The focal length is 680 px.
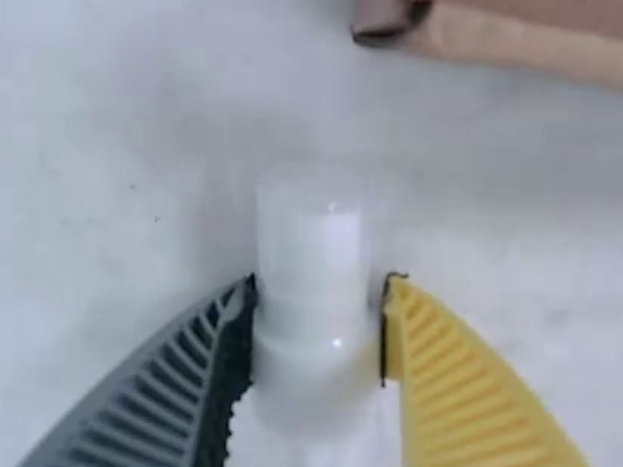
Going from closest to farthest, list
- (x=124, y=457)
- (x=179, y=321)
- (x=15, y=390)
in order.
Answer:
1. (x=124, y=457)
2. (x=179, y=321)
3. (x=15, y=390)

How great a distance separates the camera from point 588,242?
0.14 metres

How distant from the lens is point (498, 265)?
0.14 metres

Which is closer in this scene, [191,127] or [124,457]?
[124,457]

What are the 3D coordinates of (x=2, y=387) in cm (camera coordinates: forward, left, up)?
(14.5, 6.4, -3.2)

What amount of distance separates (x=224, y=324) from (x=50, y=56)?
63mm

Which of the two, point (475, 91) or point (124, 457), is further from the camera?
point (475, 91)

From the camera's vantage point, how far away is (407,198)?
13.5cm

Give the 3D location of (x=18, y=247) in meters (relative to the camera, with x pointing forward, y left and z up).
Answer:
(0.139, 0.058, -0.003)

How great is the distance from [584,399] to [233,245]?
80mm

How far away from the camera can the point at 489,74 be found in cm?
13.1

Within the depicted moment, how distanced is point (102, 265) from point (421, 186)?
0.217 feet

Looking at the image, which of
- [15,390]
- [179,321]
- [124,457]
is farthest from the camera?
[15,390]

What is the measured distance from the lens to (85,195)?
0.14 metres

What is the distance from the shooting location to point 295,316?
0.12 metres

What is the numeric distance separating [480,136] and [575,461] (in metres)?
0.07

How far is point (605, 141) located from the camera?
0.437ft

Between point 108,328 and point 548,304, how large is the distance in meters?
0.09

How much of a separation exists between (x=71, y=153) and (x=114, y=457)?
0.07 metres

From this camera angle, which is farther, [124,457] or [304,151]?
[304,151]

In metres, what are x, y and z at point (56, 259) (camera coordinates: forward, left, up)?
(0.140, 0.051, -0.005)

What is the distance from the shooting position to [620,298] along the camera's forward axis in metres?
0.14

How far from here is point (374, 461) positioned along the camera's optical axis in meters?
0.14
